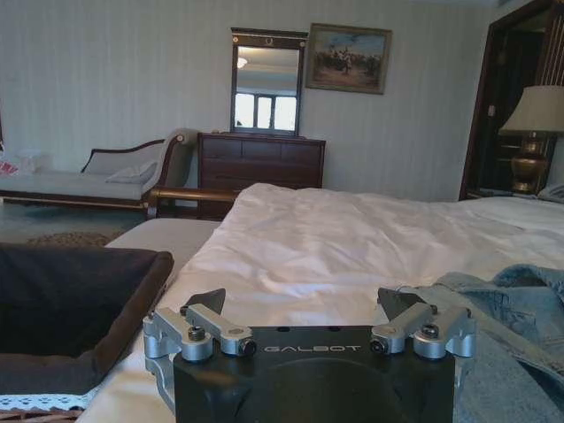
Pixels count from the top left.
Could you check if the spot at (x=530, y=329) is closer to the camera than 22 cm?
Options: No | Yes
No
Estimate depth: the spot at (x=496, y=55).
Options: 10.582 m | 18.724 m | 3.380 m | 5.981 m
3.380 m
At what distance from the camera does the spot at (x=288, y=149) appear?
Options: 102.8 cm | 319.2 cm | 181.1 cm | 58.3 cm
319.2 cm
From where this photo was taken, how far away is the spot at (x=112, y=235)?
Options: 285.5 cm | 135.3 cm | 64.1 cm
285.5 cm
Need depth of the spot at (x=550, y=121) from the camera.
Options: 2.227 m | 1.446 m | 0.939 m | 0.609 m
2.227 m
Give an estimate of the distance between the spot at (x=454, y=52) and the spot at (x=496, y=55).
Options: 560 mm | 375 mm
375 mm
